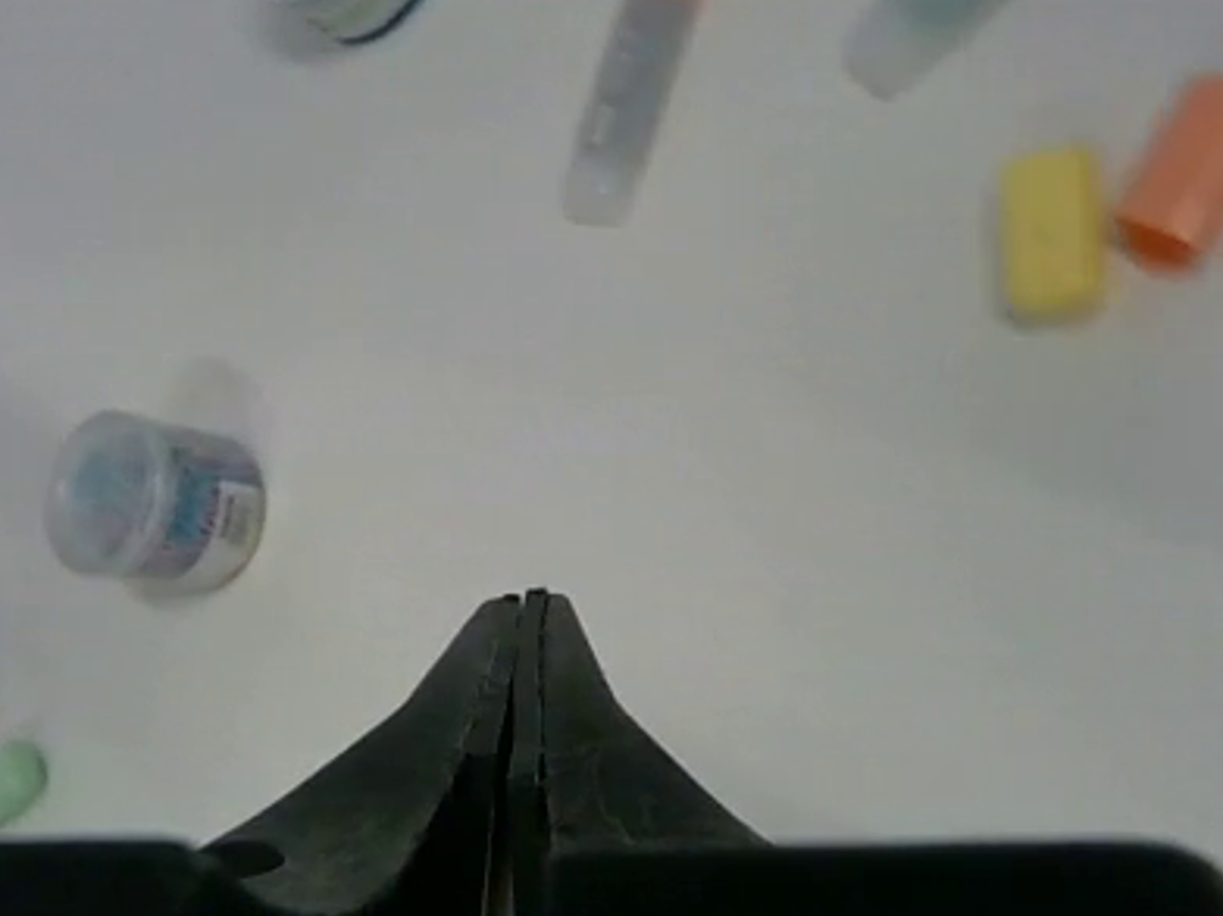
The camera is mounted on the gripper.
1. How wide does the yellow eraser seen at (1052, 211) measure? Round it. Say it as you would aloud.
one inch
